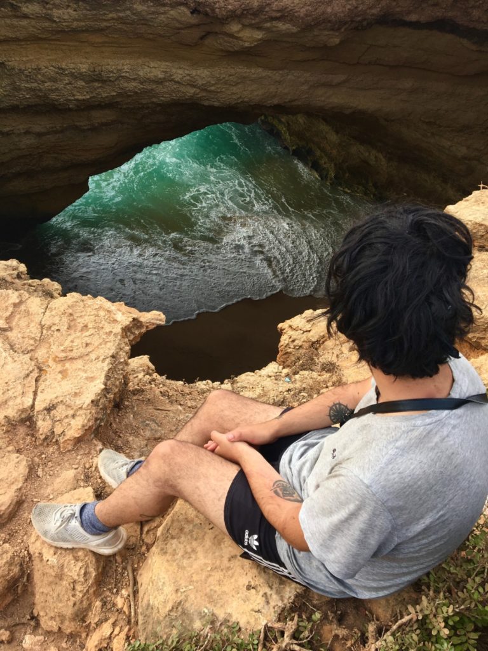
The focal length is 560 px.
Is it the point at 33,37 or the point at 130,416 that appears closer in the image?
the point at 130,416

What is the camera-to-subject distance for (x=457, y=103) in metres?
6.54

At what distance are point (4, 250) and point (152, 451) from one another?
6256mm

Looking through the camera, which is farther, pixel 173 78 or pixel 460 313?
pixel 173 78

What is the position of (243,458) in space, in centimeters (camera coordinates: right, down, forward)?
(0, 44, 183)

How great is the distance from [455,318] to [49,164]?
610 cm

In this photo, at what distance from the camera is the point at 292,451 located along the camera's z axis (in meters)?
1.89

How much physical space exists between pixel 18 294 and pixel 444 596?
8.35ft

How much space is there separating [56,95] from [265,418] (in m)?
4.53

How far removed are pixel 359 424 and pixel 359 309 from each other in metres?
0.34

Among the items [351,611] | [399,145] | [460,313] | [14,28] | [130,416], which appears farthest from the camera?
[399,145]

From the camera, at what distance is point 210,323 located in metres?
6.28

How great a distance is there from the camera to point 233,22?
16.3 feet

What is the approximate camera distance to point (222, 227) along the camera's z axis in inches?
305

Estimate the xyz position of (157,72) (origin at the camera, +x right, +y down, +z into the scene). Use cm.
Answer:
(-84, -246, 546)

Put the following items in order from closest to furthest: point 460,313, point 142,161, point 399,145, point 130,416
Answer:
point 460,313 → point 130,416 → point 399,145 → point 142,161

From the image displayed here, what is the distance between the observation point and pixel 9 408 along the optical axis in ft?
8.45

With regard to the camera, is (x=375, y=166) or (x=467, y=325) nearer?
(x=467, y=325)

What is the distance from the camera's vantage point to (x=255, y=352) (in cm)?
586

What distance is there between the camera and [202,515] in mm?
2090

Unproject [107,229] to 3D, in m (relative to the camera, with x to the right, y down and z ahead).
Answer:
(-1.88, -1.33, 7.74)

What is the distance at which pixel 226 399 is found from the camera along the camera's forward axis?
2.22 meters

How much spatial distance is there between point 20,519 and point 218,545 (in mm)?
853
